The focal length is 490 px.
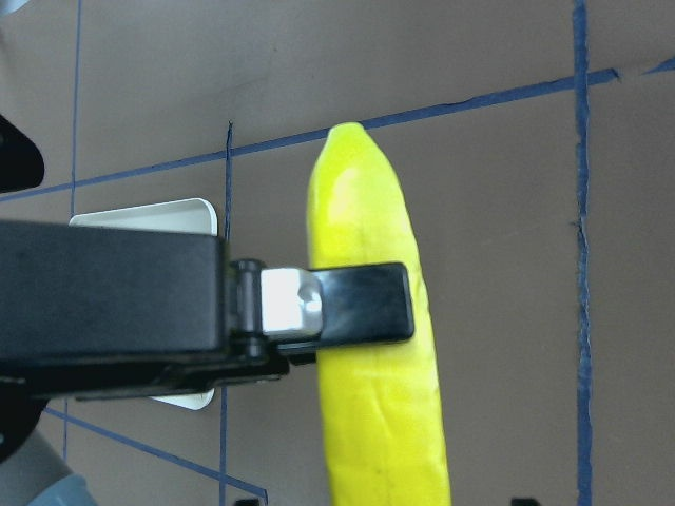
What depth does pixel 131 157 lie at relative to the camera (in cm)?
73.9

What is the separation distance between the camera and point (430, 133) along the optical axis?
445 mm

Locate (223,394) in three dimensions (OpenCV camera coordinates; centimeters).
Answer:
(-14.1, 17.6, 59.6)

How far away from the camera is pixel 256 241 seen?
22.54 inches

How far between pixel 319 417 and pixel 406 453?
0.413 m

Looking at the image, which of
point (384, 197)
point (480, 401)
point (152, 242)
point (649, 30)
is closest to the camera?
point (152, 242)

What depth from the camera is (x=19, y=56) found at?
100.3cm

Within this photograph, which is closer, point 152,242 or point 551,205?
point 152,242

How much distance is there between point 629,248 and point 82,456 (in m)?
0.834

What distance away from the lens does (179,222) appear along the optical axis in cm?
65.9

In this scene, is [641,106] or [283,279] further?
[641,106]

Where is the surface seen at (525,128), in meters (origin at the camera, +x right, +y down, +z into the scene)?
(0.151, -0.100, 0.395)

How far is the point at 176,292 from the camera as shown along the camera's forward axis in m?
0.102

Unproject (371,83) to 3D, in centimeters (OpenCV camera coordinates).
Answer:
(3.3, -16.7, 48.5)

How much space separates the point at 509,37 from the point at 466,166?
0.110 meters

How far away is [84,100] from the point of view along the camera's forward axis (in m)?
0.830

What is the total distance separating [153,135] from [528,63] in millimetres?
524

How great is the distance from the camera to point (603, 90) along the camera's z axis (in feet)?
1.188

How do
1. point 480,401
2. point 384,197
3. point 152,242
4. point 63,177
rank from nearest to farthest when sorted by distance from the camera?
point 152,242 → point 384,197 → point 480,401 → point 63,177

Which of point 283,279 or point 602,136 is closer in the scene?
point 283,279

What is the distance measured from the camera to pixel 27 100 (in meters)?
0.970

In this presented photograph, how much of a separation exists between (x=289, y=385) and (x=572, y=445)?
11.18 inches
